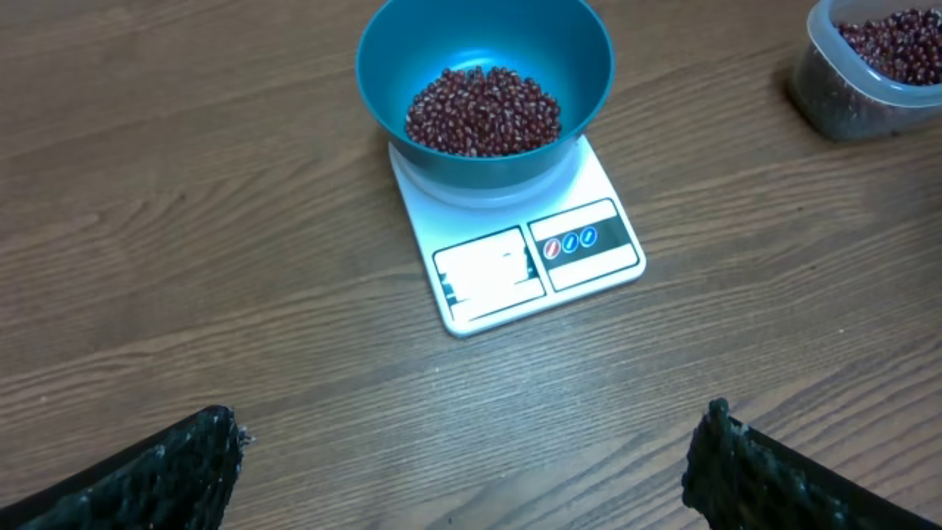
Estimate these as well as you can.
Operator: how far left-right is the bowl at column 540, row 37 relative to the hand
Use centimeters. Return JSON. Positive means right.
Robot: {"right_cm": 5.2}
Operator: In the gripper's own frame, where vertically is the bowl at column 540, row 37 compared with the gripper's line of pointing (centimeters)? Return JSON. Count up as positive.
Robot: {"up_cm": 6.9}
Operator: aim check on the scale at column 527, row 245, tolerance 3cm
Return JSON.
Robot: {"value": false}
